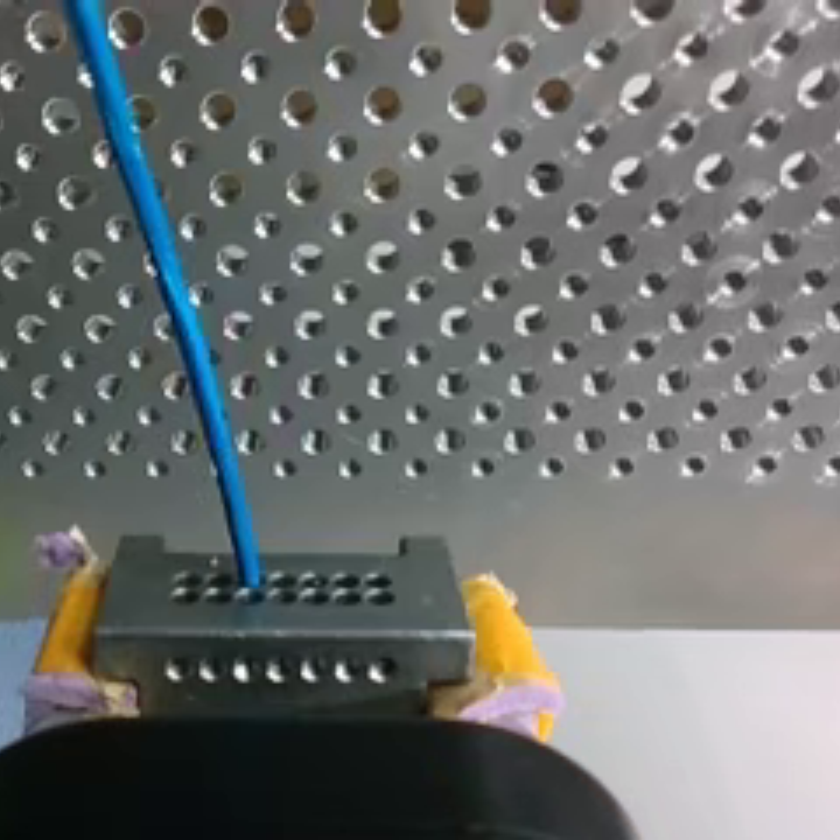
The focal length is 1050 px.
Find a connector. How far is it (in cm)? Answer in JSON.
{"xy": [278, 607], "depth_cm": 12.8}
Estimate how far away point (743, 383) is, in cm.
29.4
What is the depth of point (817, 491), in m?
0.312
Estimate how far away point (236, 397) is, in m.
0.309
